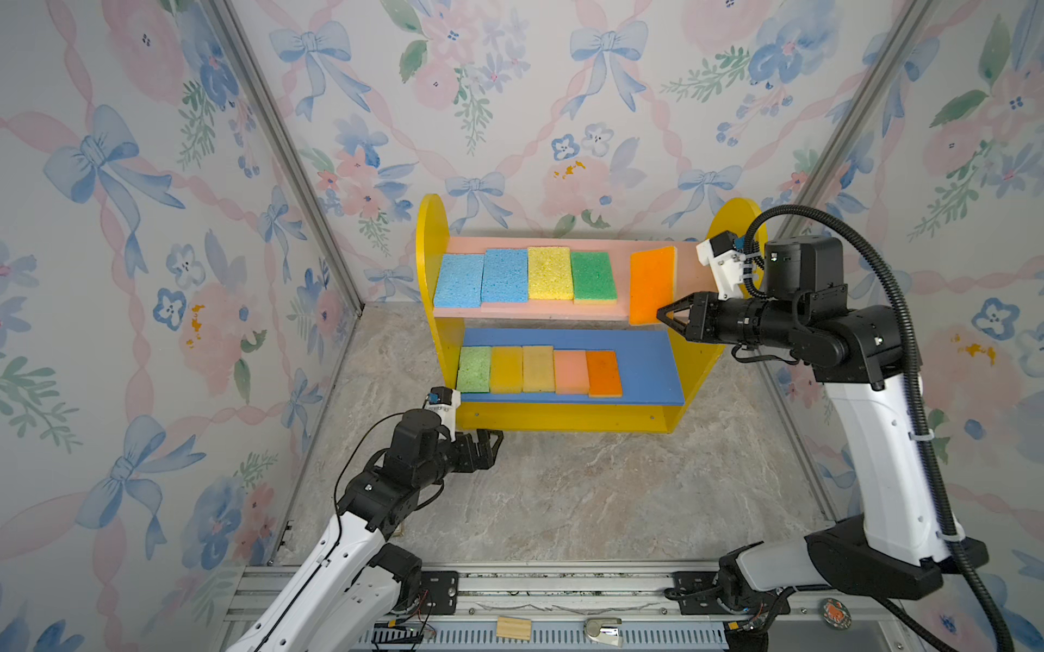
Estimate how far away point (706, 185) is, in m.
0.98
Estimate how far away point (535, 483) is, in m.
0.90
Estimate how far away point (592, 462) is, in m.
0.92
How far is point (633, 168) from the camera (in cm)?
94.6
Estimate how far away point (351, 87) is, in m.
0.81
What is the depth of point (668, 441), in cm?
95.6
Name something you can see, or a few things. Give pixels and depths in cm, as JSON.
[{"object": "pink salmon sponge", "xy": [572, 371], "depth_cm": 87.0}, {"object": "pale yellow sponge", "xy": [538, 361], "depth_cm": 89.8}]
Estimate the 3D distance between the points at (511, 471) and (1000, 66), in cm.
104.7
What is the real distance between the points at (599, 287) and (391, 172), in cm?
61.0
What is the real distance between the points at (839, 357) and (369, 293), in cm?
117.4
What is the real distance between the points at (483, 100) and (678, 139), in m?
0.43
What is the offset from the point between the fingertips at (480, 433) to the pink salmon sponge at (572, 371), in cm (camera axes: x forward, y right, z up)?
9.2, 18.5, 11.3
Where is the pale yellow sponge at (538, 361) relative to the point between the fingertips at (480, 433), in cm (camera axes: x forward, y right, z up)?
12.1, 11.2, 13.5
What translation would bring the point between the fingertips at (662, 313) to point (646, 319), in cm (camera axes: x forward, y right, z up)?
0.5, -2.3, -0.8
